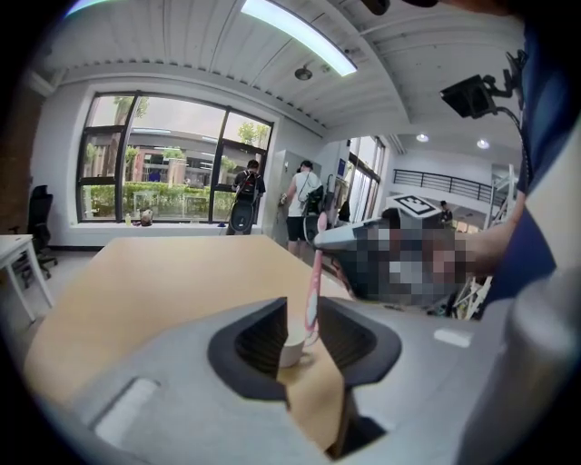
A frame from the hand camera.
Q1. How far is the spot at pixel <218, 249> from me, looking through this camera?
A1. approximately 0.63 meters

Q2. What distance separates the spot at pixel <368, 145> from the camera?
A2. approximately 4.29 meters

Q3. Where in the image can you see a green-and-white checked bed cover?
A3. This image doesn't seem to have a green-and-white checked bed cover in it.

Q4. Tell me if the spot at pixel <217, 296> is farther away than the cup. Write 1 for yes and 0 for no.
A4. 1

